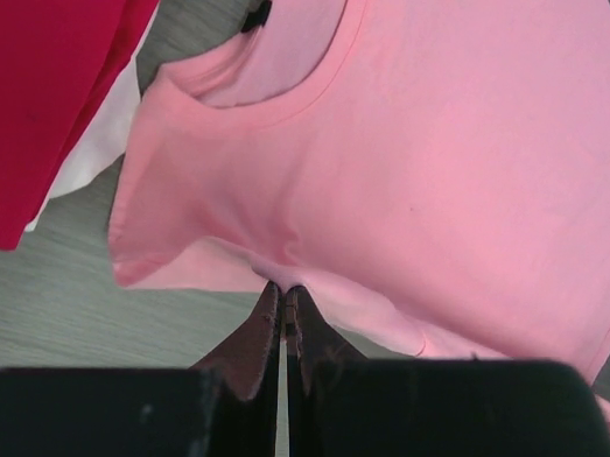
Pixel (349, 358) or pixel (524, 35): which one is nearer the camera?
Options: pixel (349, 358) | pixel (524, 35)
pixel (349, 358)
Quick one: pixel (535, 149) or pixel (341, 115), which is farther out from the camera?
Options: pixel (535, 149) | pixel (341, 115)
pixel (535, 149)
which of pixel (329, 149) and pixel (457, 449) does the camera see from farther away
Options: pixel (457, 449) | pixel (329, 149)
pixel (329, 149)
